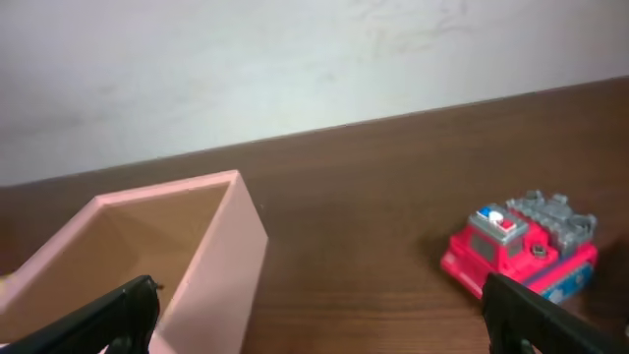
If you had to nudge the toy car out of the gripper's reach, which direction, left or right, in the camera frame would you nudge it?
right

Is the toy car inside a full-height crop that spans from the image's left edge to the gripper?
no

